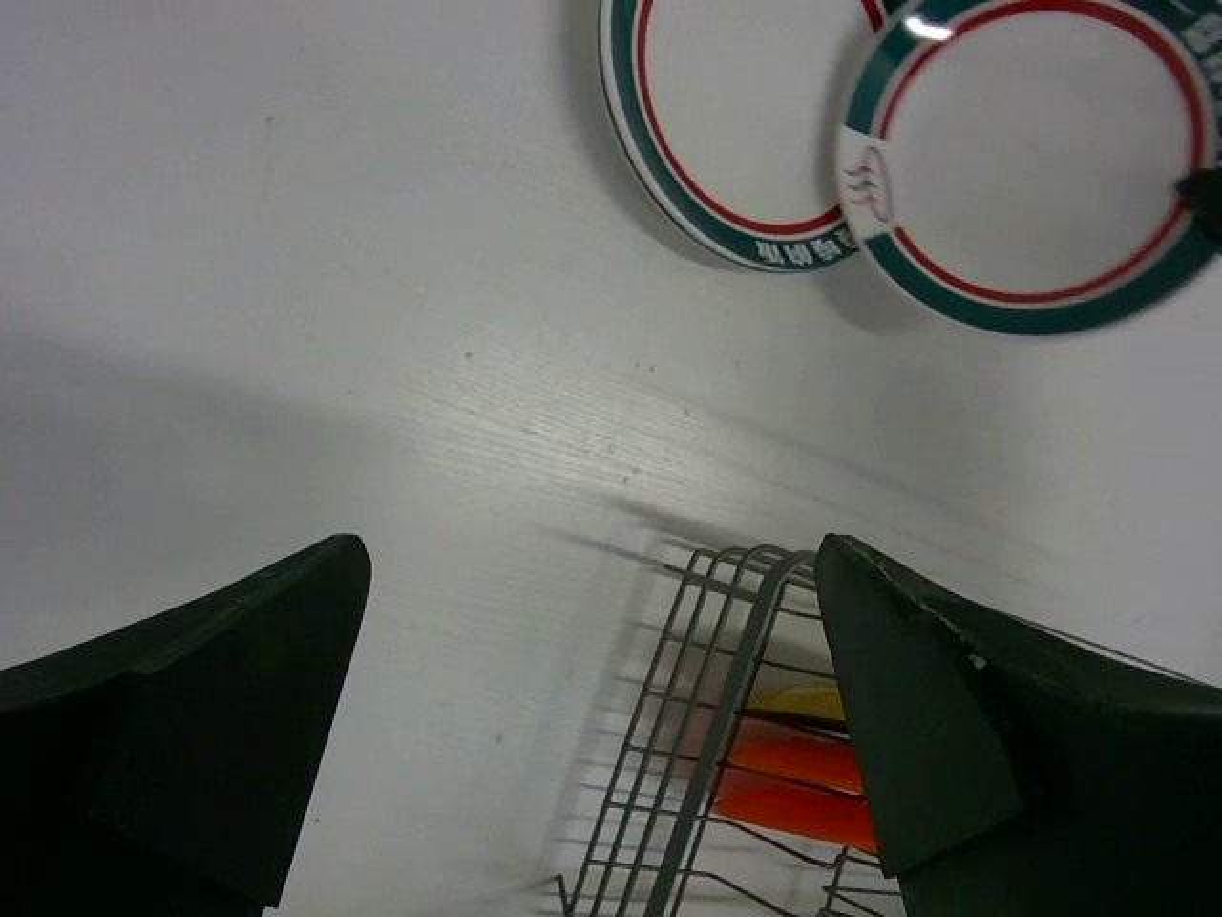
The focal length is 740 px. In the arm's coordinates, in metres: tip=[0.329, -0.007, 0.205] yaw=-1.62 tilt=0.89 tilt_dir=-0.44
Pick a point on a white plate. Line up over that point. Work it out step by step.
White plate: pixel (1020, 134)
Going straight down, the gripper lands at: (411, 463)
Offset right in the picture ≈ 0.317 m
Offset up in the picture ≈ 0.170 m
Picture right, in the arm's axes = (cos(yaw), sin(yaw)) = (cos(-1.62), sin(-1.62)) = (-0.049, -0.999)
Picture up, in the arm's axes = (-sin(yaw), cos(yaw)) = (0.999, -0.049)
Move = offset right × picture right + offset up × picture up = 0.317 × (-0.049, -0.999) + 0.170 × (0.999, -0.049) = (0.154, -0.325) m
Target = tip + move = (0.329, -0.007) + (0.154, -0.325) = (0.483, -0.332) m
Distance to move = √(0.154² + (-0.325)²) = 0.360 m
Lined up before the move (within 0.02 m)? 0.360 ≥ 0.02, so no
